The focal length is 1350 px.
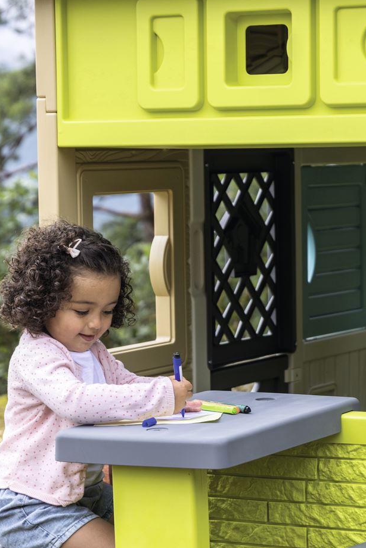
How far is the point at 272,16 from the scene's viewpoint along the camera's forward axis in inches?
165

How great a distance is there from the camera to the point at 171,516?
12.4 ft

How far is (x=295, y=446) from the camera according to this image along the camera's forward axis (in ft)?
13.5

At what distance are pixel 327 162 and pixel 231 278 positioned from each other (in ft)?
2.93

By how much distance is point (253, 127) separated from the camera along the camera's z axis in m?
4.20

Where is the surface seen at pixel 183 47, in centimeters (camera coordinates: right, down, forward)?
(0, -71, 430)

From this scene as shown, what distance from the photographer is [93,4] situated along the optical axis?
444 cm

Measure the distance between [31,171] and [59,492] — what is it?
749 cm

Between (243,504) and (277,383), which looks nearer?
(243,504)

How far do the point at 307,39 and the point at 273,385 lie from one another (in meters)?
2.28

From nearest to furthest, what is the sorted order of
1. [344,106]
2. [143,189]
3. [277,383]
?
[344,106], [143,189], [277,383]

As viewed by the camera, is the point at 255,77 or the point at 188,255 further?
the point at 188,255

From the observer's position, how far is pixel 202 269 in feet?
17.9

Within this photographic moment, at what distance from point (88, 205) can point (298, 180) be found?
162 cm

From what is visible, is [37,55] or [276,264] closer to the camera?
[37,55]

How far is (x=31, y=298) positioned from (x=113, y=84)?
80 centimetres

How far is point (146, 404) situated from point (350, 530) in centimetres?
80

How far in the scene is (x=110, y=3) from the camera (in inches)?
174

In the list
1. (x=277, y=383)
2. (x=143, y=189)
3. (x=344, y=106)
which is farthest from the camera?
(x=277, y=383)

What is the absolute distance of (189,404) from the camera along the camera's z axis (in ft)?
13.6

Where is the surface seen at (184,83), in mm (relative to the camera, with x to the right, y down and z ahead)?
(5, -600, 4289)

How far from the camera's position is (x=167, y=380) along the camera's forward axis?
4020mm

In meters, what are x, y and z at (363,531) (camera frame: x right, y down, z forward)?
(0.56, 0.80, 4.18)
